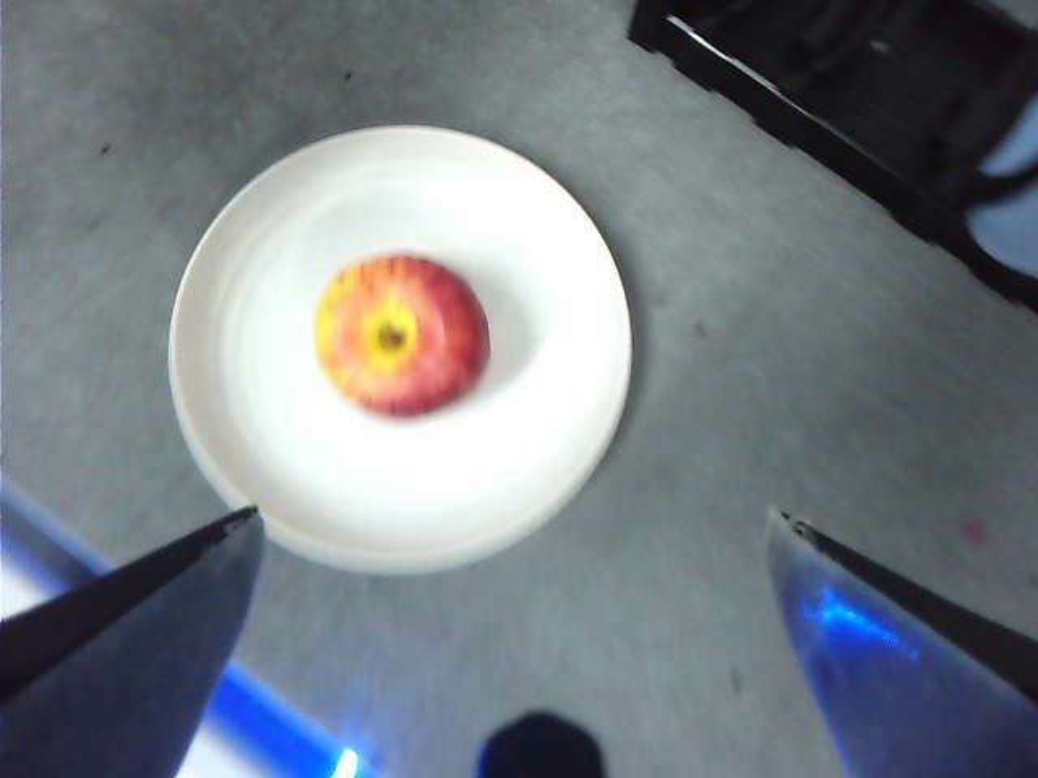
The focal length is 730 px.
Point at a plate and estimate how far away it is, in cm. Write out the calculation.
Location: (359, 490)
Opposite edges: (169, 349), (630, 349)
Apparent size = 630 - 169 = 461 px
True size ≈ 20.1 cm
Distance = focal length × true size / apparent size = 730 × 20.1 / 461 = 31.8 cm
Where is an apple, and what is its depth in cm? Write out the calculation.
Location: (401, 333)
Opposite edges: (317, 355), (484, 314)
Apparent size = √((484 - 317)² + (355 - 314)²) = 172 px
True size ≈ 6.7 cm
Distance = focal length × true size / apparent size = 730 × 6.7 / 172 = 28.4 cm
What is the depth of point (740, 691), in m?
0.11
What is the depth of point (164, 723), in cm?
7.0
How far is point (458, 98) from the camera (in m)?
0.36
